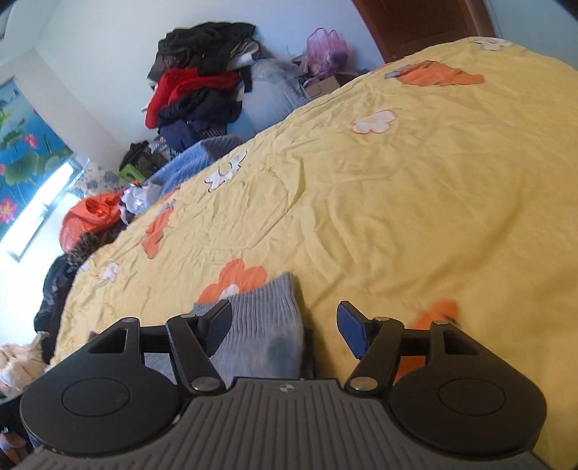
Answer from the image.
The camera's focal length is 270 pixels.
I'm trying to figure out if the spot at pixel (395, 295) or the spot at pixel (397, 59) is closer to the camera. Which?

the spot at pixel (395, 295)

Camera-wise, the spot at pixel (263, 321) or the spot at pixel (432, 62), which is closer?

the spot at pixel (263, 321)

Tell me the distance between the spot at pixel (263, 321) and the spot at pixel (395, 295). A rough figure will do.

about 10cm

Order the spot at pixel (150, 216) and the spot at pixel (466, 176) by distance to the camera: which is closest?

the spot at pixel (466, 176)

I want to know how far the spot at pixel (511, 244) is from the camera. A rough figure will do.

about 13cm

